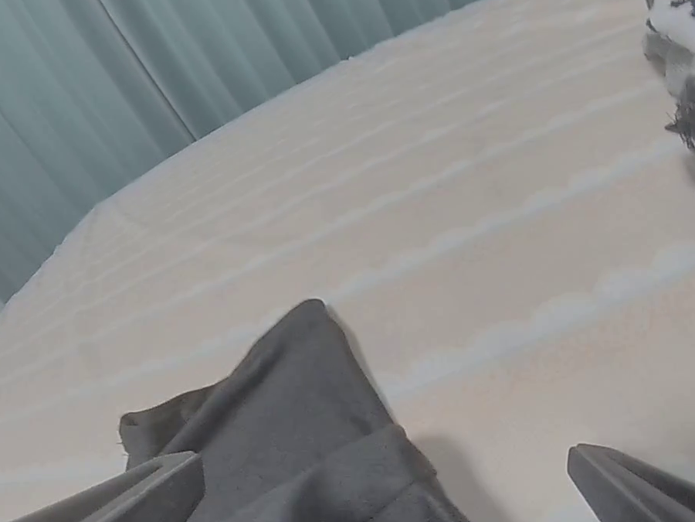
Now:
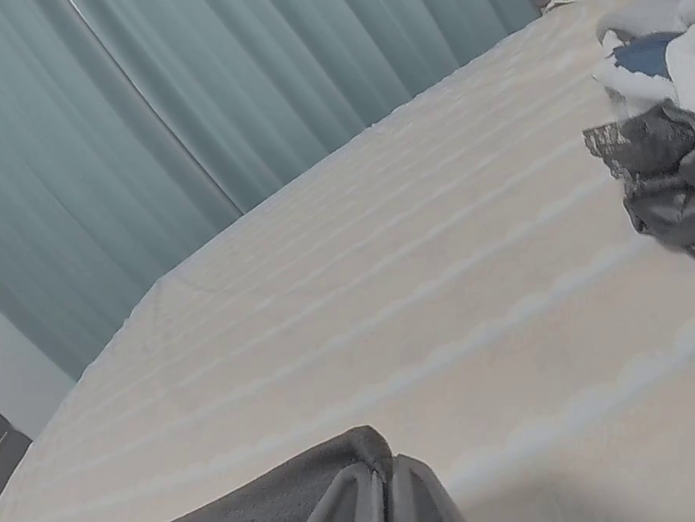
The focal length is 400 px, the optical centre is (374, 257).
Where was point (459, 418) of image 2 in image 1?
[458, 477]
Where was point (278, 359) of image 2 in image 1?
[204, 326]
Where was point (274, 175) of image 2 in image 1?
[235, 102]
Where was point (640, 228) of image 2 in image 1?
out of view
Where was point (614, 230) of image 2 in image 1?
[680, 222]
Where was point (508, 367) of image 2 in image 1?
[536, 406]
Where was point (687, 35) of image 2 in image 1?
out of view
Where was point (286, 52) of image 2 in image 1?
out of view
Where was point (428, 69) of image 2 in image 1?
[419, 12]
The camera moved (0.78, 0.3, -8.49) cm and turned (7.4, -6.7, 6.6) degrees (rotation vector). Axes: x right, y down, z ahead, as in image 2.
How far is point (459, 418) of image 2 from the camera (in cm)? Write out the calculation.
In image 1: (458, 477)
Lens distortion: too large to triangulate
Depth ≈ 19.4 cm
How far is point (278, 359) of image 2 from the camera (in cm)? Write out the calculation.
In image 1: (204, 326)
Lens distortion: too large to triangulate
Depth ≈ 35.9 cm
